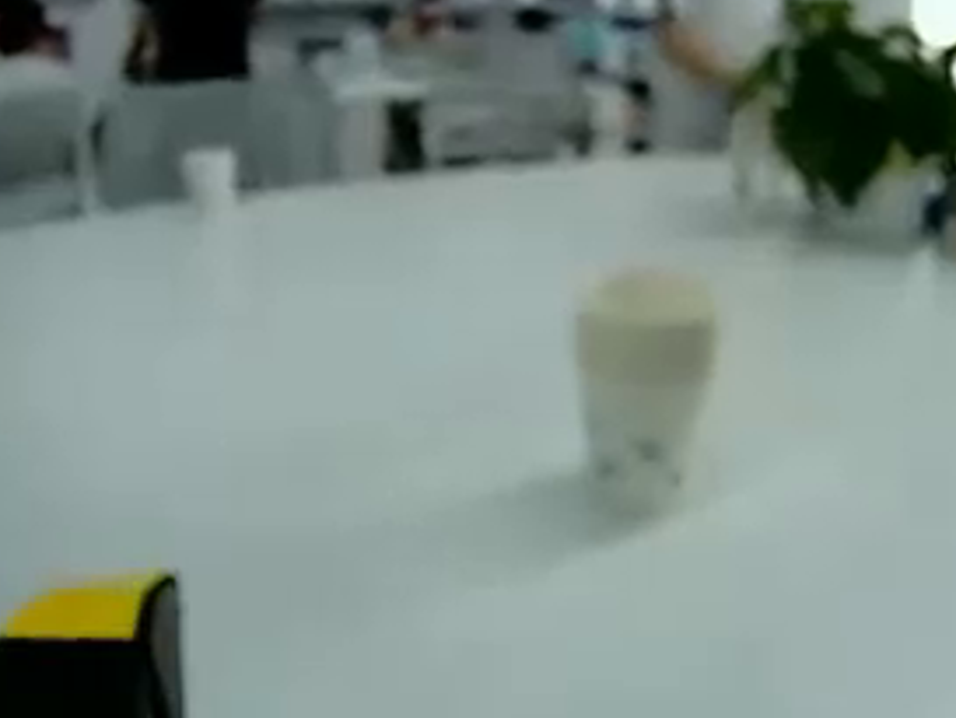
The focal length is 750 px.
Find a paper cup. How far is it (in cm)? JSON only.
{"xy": [646, 323], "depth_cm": 33.3}
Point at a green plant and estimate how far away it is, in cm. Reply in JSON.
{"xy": [866, 103], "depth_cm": 78.4}
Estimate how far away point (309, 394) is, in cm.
47.7
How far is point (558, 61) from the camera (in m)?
2.783
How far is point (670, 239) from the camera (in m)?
0.891
